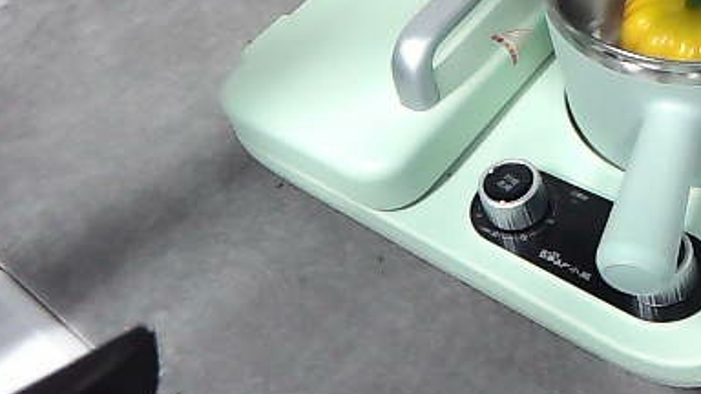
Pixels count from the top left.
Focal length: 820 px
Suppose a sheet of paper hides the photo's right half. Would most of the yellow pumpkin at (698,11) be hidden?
yes
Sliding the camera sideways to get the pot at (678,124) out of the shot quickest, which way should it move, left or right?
left
